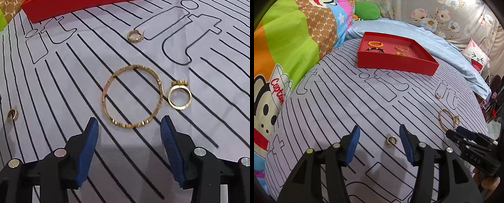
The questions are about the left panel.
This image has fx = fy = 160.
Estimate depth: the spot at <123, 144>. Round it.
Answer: 5 in
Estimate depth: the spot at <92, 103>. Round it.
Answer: 6 in
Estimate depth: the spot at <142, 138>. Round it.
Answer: 5 in
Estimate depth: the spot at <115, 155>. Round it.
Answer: 5 in
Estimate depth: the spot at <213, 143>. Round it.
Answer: 4 in
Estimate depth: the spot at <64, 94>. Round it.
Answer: 6 in
